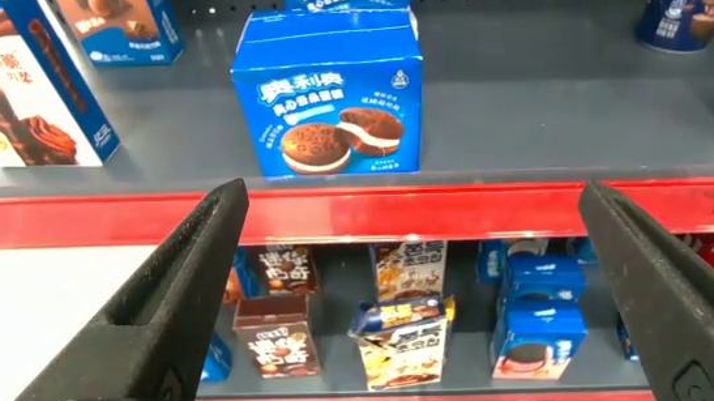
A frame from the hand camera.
Between the blue cookie box @ (329, 96) and point (394, 114), the distance is 3.9 centimeters.
The extra depth of point (521, 101) over point (679, 315) is 26.0 centimeters.
Depth-wise, point (467, 86) exceeds point (394, 114) by 10.7 centimeters.
